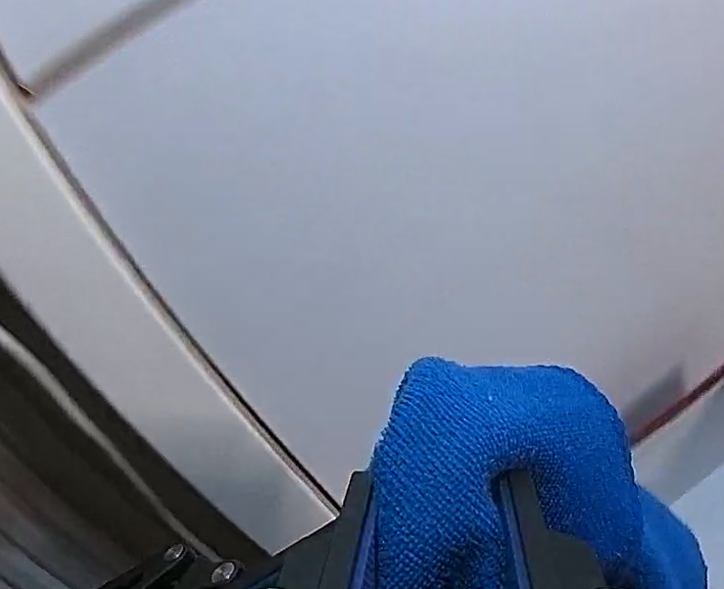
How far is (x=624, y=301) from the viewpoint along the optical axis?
30.7 centimetres

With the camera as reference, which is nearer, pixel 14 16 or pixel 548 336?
pixel 14 16

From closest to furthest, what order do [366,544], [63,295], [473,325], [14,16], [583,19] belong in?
[366,544] < [14,16] < [63,295] < [583,19] < [473,325]

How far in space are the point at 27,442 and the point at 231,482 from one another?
194 mm

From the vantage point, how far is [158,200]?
208mm

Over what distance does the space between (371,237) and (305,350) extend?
54 mm

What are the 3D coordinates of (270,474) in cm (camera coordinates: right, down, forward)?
(-4.1, 7.9, 25.9)

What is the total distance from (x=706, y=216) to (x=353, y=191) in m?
0.211

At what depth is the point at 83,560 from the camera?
396 mm

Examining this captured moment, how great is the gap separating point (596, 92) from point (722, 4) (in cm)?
10.2

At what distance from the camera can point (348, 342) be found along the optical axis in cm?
25.7

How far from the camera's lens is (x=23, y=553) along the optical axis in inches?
14.82

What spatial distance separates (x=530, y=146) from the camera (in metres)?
0.251

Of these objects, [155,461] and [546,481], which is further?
[155,461]

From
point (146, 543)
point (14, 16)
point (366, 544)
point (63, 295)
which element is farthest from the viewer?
point (146, 543)

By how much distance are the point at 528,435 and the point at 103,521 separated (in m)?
0.375

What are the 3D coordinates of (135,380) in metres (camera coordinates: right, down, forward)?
(-0.087, 0.032, 0.220)

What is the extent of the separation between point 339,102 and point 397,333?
10.3 cm

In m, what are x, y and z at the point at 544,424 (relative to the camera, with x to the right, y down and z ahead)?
(0.036, 0.026, 0.116)

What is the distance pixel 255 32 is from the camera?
19.7 cm

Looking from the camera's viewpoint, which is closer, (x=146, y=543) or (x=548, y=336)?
(x=548, y=336)

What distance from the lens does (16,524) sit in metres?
0.368

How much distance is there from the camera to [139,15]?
181mm
